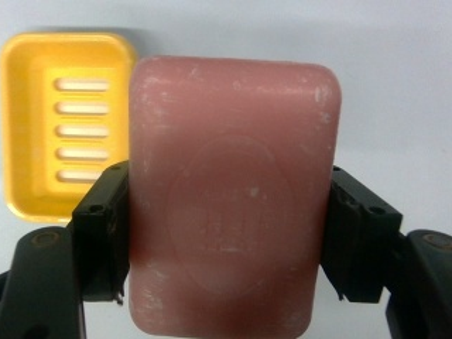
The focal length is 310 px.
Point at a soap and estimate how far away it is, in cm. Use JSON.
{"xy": [235, 117], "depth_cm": 7.3}
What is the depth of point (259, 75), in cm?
7.3
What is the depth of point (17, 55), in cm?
20.9
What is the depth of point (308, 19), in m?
0.224
